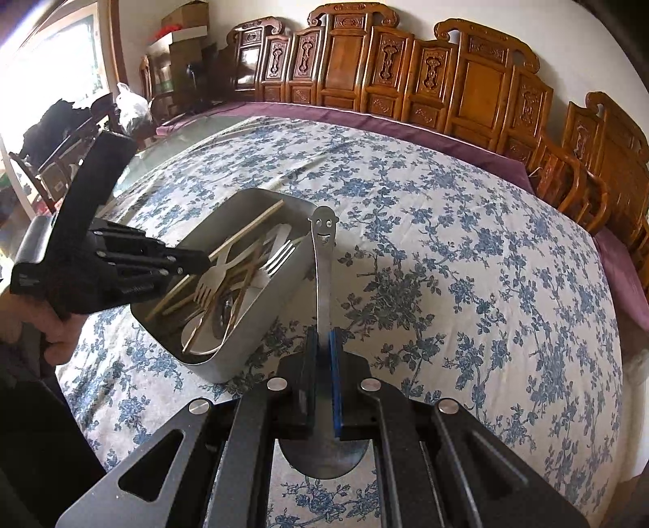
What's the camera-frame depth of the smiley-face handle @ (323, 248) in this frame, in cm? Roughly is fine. 15cm
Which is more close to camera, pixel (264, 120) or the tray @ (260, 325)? The tray @ (260, 325)
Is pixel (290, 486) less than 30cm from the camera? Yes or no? Yes
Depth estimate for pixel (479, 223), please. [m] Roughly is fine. 0.33m
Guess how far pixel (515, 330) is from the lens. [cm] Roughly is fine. 22cm
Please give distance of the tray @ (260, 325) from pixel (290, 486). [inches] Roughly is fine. 6in
